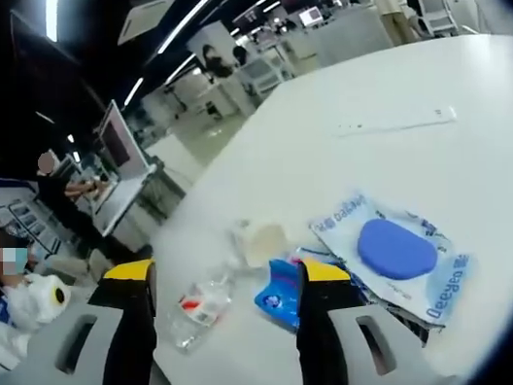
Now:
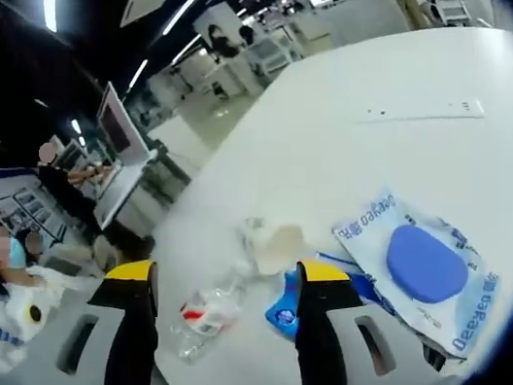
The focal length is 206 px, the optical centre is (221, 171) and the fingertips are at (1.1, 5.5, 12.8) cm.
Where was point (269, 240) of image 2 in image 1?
[255, 235]
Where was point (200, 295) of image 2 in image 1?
[197, 286]
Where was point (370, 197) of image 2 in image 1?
[343, 198]
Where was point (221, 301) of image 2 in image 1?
[215, 292]
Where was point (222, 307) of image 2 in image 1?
[216, 297]
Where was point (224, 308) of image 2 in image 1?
[218, 298]
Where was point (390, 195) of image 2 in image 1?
[361, 195]
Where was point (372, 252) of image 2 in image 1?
[344, 241]
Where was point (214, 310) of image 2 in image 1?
[209, 300]
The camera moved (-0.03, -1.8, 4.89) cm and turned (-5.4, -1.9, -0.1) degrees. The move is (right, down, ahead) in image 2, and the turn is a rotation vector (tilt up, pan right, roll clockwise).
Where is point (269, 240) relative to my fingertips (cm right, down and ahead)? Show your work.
Match in image 1: (255, 235)
Lens distortion: small
Corrected for the turn = (255, 235) rotated by (5.4, 1.9, 0.1) degrees = (261, 215)
Shift in y = 215 - 240 = -25 px
Pixels from centre = 215 - 171 = 44 px
Depth = (focal length · move down - pixels from centre · move ahead) / shift = (206 · (-1.8) - 44 · 4.89) / (-25) = (-370.8 - 215.16) / (-25) = -585.96 / (-25) = 23.4 cm
Right of the camera ≈ 5.8 cm
Down from the camera ≈ 8.3 cm
From the fingertips = (right, down, depth) - fingertips = (5.8, 8.3, 23.4) - (1.1, 5.5, 12.8) = (4.7, 2.8, 10.6) cm
Would closing now pinch that exact spot? no
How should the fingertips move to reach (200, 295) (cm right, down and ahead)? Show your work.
Match in image 1: (197, 286)
Lens distortion: large, but it has little effect on this depth
Corrected for the turn = (197, 286) rotated by (5.4, 1.9, 0.1) degrees = (205, 261)
Shift in y = 261 - 295 = -34 px
Pixels from centre = 261 - 171 = 90 px
Depth = (focal length · move down - pixels from centre · move ahead) / shift = (206 · (-1.8) - 90 · 4.89) / (-34) = (-370.8 - 440.1) / (-34) = -810.9 / (-34) = 23.8 cm
Right of the camera ≈ -2.8 cm
Down from the camera ≈ 16.5 cm
From the fingertips = (right, down, depth) - fingertips = (-2.8, 16.5, 23.8) - (1.1, 5.5, 12.8) = (-3.9, 11.0, 11.0) cm
Would closing now pinch that exact spot? no
